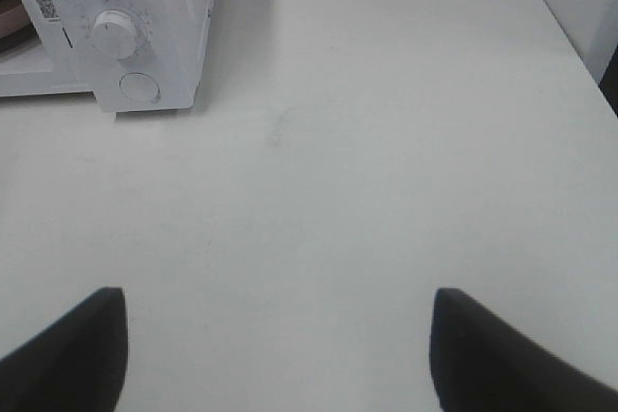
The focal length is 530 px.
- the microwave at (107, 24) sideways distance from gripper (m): 0.134 left
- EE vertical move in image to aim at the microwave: up
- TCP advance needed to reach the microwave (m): 0.353
